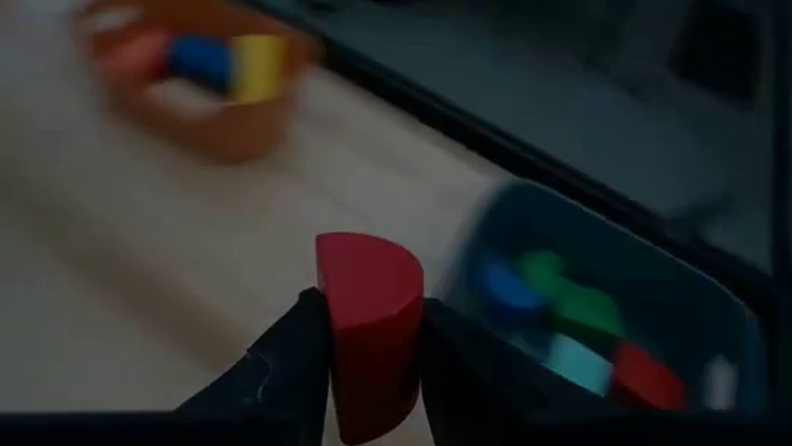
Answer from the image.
Suppose the light-blue block at (574, 360) gets carried past the red block at (370, 270) to its far side. Would it go left or right across the image? -> left
If an object at the centre and the teal bin at (690, 322) were listed from left to right, would the teal bin at (690, 322) be listed after or before the centre object? -> after
Suppose the camera were aimed squarely at the light-blue block at (574, 360). Which way, right or left, should it pan to center the red block at (370, 270)? -> left
Between the teal bin at (690, 322) and the image centre, which has the smaller pixel x-coordinate, the object or the centre? -> the centre
When rendering a z-buffer whose values increase with distance from the camera, which has the larger value, the light-blue block at (574, 360) or the red block at (370, 270)? -> the light-blue block
